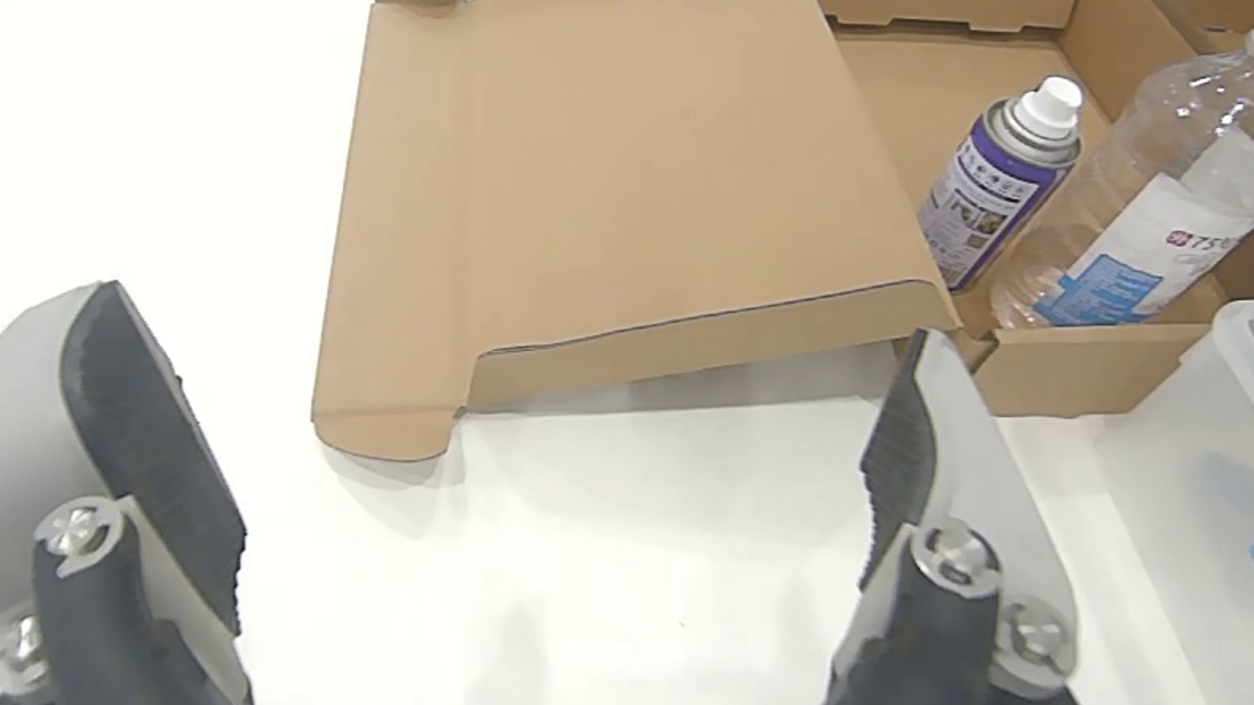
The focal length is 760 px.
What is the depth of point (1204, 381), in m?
0.27
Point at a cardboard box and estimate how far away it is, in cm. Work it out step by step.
Pixel: (620, 165)
Edges: (341, 210), (852, 82)
Span in pixels = √((852 − 341)² + (210 − 82)²) = 527 px
Actual span ≈ 26.8 cm
Distance from the camera = focal length × actual span ÷ span in pixels = 760 × 26.8 ÷ 527 = 38.6 cm
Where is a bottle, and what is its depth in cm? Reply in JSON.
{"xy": [1216, 141], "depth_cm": 27.1}
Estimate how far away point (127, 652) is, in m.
0.07
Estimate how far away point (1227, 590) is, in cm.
26.5
